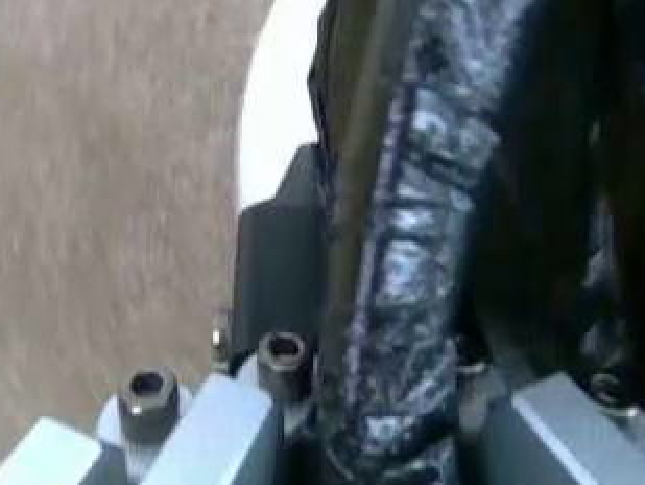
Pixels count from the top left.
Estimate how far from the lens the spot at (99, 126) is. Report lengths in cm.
39.4 cm.
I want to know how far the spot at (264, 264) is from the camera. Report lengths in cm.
11.1 cm.
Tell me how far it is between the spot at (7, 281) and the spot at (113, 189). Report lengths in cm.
7.2 cm.
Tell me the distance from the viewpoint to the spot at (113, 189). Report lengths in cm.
39.2 cm.
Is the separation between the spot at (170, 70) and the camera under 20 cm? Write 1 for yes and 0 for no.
0
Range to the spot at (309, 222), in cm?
11.5 cm.
